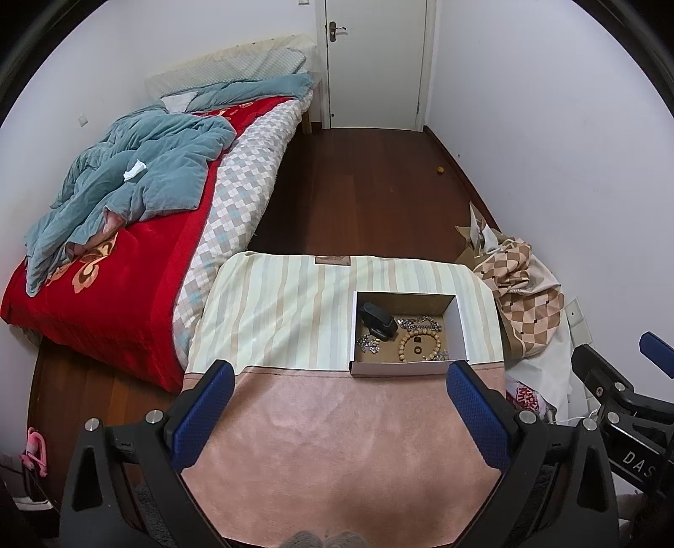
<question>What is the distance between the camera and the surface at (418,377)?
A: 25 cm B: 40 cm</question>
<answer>B</answer>
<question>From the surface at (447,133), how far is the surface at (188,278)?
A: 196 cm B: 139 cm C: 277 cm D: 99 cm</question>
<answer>A</answer>
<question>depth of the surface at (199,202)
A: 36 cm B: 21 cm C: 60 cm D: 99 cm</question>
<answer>C</answer>
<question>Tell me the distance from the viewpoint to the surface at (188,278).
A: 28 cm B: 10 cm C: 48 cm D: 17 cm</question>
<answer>C</answer>
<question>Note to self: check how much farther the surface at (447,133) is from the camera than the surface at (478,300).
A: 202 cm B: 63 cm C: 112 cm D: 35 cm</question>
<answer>C</answer>
